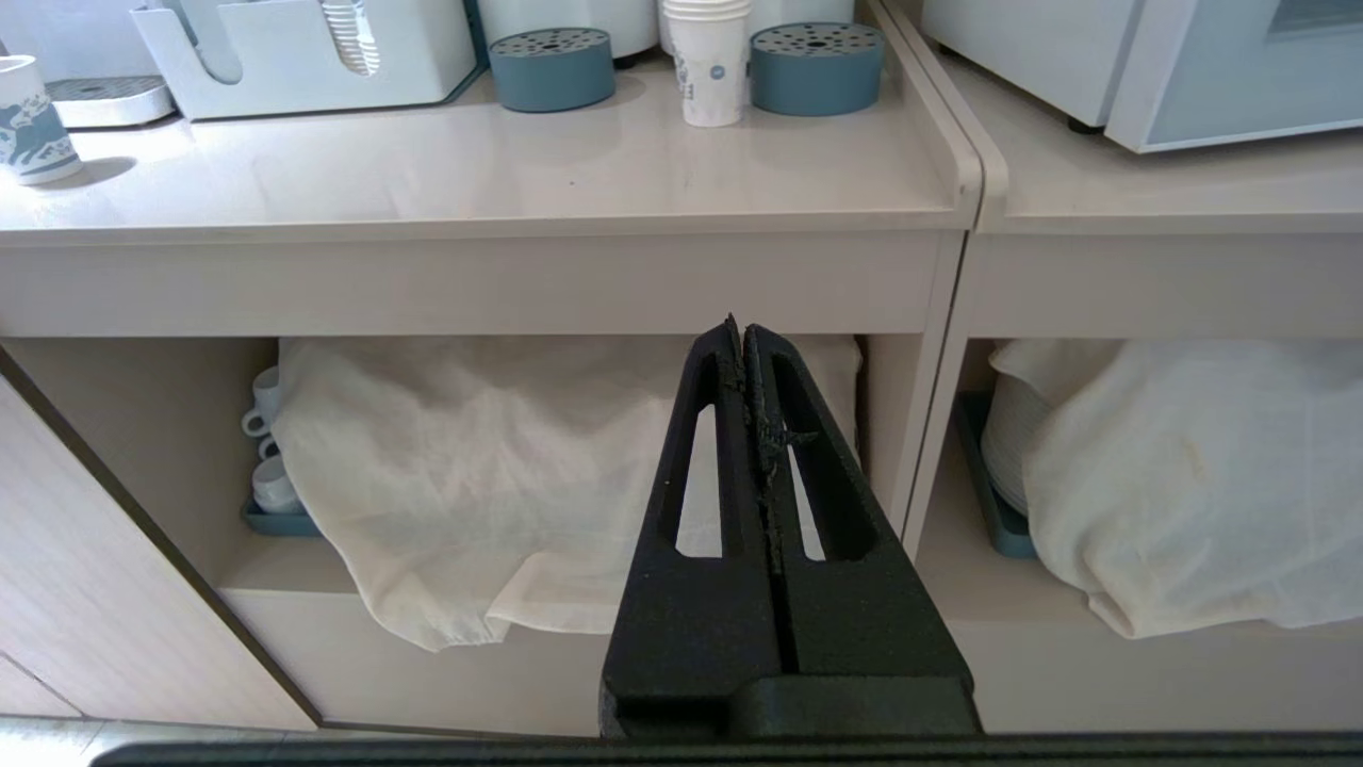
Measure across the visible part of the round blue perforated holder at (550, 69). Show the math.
Real span ≈ 11.1 cm
Edges: (495, 79), (611, 60)
Span in the image = √((611 - 495)² + (79 - 60)²) = 118 px
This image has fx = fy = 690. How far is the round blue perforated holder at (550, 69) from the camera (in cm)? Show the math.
Depth = focal length × real span / span in the image = 690 × 11.1 / 118 = 64.9 cm
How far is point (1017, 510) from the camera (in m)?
0.82
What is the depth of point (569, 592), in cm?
80.3
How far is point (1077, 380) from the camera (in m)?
0.68
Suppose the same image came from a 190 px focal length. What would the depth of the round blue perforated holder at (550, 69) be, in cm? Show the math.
Depth = focal length × real span / span in the image = 190 × 11.1 / 118 = 17.9 cm
